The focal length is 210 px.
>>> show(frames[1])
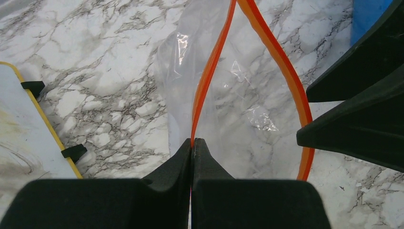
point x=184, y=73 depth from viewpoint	371 mm
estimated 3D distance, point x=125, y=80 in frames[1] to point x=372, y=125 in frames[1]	361 mm
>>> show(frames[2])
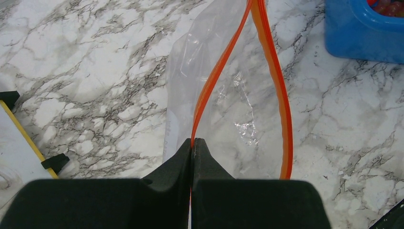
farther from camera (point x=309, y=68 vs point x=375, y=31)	point x=309, y=68
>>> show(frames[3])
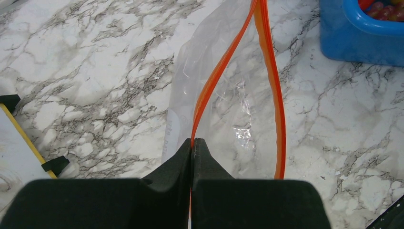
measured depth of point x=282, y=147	342 mm
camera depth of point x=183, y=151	117 mm
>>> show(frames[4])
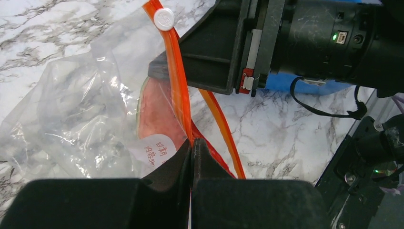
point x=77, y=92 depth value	360 mm
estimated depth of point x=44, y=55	371 mm
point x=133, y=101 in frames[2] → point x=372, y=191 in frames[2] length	415 mm
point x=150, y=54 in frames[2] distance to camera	380 mm
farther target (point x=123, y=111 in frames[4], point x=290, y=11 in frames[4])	point x=123, y=111 in frames[4]
